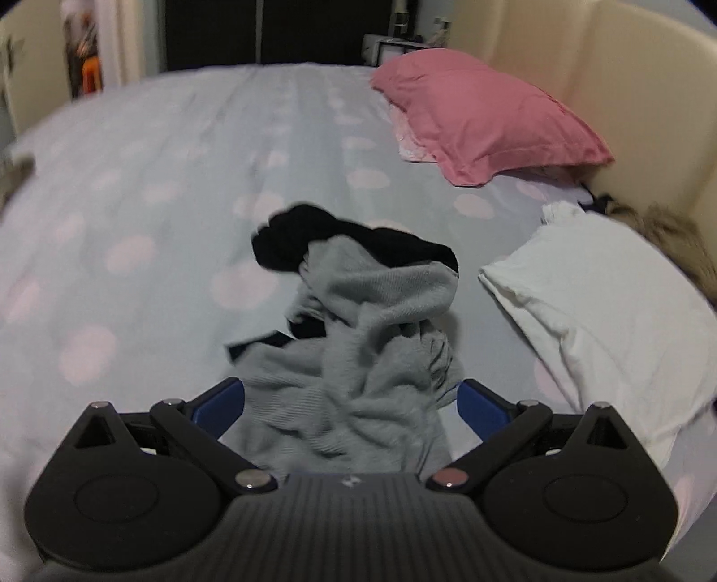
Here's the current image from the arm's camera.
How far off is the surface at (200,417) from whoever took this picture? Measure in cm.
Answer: 9.3 cm
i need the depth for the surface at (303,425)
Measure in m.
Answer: 0.210 m
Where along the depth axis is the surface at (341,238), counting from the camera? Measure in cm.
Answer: 27.4 cm
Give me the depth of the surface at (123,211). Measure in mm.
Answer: 404 mm
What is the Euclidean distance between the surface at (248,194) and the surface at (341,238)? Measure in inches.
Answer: 9.7 in
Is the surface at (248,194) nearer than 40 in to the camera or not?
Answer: yes
